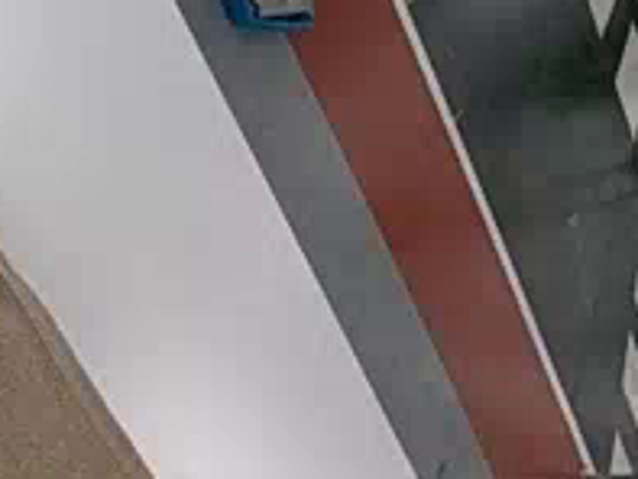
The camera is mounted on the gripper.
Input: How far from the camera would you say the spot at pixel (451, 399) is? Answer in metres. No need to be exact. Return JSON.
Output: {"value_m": 2.44}
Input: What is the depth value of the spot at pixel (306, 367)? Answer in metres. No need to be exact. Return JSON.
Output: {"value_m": 0.44}
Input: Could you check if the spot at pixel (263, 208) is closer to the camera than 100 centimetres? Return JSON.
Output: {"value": true}
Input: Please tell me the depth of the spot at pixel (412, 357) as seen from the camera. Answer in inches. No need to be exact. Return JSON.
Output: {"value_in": 89}
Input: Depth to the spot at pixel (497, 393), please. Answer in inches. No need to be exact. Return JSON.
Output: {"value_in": 109}
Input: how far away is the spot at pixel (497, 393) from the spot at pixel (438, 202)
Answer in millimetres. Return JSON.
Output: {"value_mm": 769}
